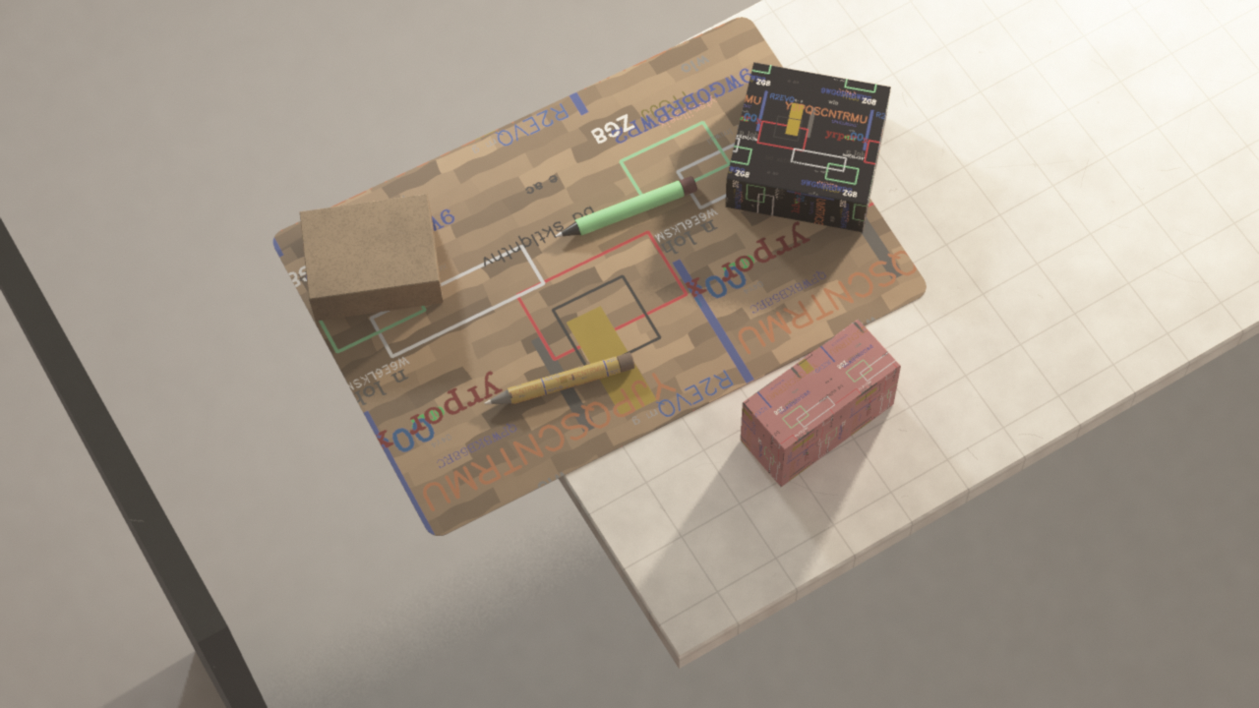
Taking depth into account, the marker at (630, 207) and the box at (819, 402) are 0.28 m apart.
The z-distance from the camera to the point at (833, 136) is 2.19 m.
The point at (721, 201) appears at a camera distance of 2.22 m.
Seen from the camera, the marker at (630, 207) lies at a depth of 2.20 m.
